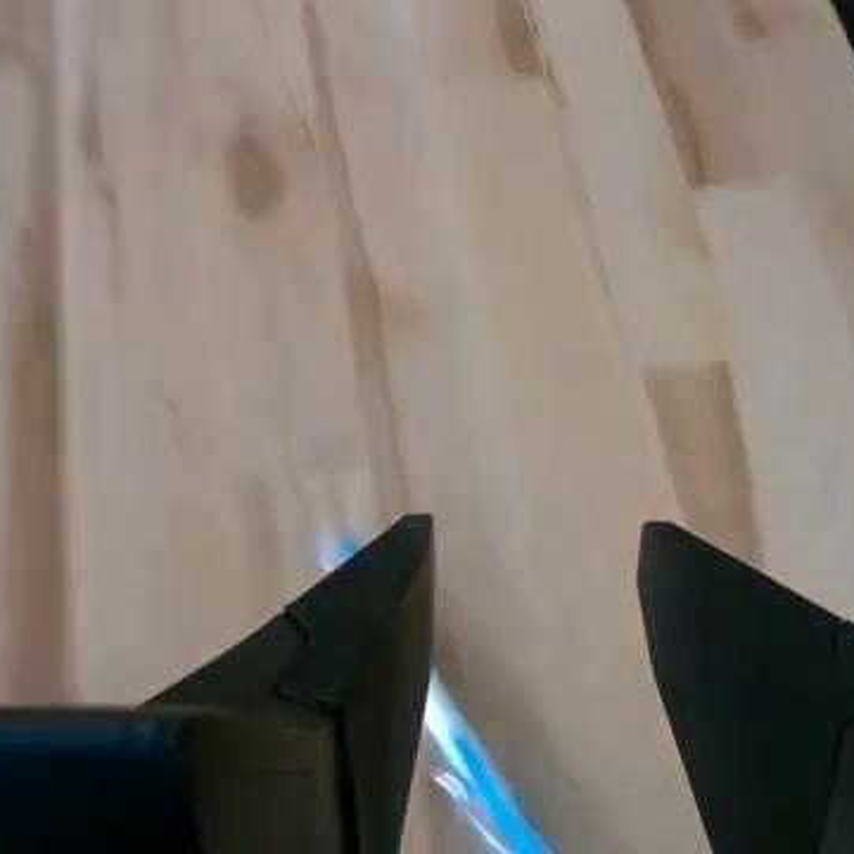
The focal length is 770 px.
Work out how far the gripper fingertips are from the blue-wrapped brush at [456, 760]. -> About 0.122 m
